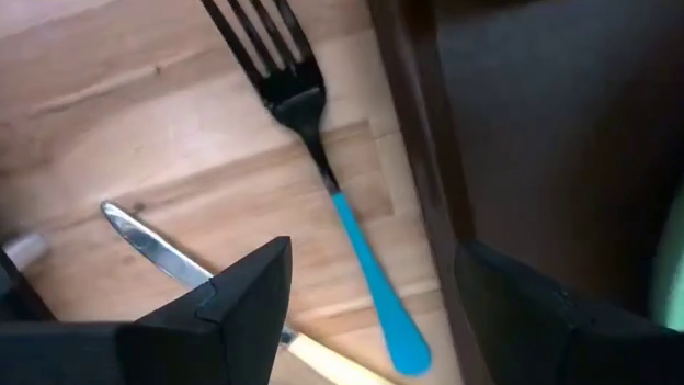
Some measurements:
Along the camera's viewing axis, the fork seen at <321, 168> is 143 mm out.
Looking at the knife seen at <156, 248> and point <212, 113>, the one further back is the knife seen at <156, 248>.
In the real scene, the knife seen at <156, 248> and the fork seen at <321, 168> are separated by 87 mm, point to point.
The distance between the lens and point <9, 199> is 157 mm.
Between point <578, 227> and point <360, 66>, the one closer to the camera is point <360, 66>.
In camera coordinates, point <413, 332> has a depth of 178 mm.
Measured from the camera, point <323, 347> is 179 mm away.
